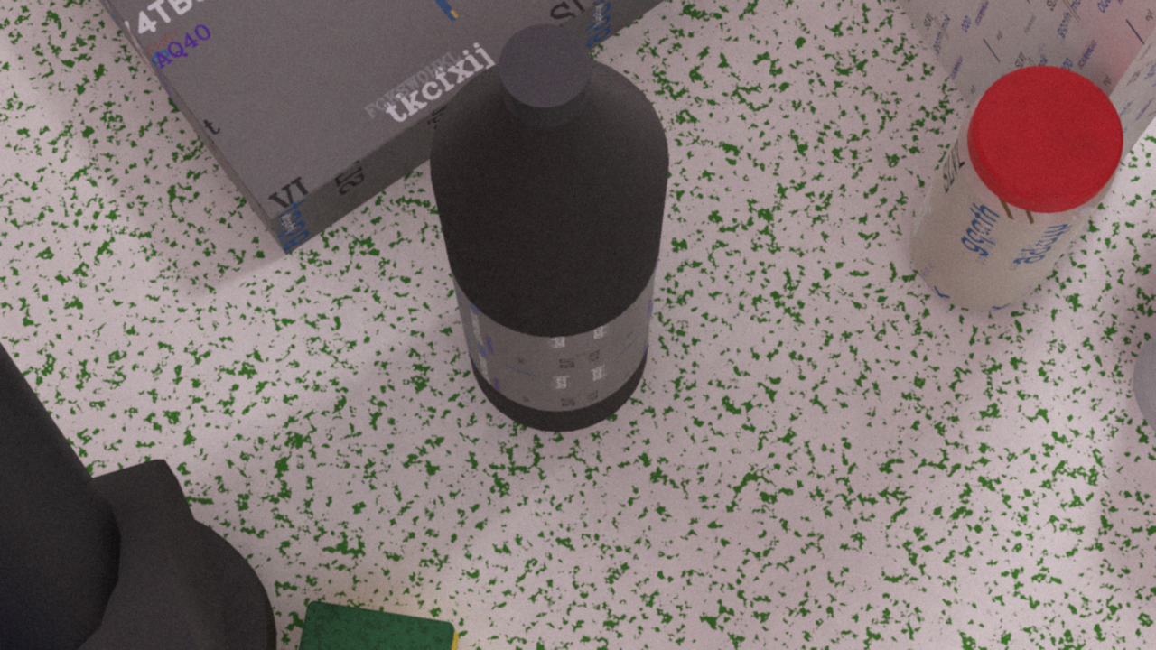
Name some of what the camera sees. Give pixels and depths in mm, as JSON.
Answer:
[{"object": "bottle", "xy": [552, 227], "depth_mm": 618}]

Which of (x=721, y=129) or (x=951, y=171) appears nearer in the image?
(x=951, y=171)

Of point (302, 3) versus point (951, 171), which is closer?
point (951, 171)

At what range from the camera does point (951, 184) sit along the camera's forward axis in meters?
0.782

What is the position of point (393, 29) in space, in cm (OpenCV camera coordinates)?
(-9.1, -14.5, 86.6)

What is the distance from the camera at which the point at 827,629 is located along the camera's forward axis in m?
0.825

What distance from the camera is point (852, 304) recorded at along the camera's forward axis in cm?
87.4

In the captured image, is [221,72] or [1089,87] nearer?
[1089,87]

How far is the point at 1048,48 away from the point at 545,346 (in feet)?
0.899

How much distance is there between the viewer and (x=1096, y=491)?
84.5cm

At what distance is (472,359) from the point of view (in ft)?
2.698

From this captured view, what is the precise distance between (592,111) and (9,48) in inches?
17.62

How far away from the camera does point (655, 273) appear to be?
0.726 metres

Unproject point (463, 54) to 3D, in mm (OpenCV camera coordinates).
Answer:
(-56, -132, 862)

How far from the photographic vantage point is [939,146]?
35.42 inches

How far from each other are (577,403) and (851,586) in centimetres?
15.8

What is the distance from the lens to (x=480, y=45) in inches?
33.99

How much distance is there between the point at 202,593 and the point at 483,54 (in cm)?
30.3
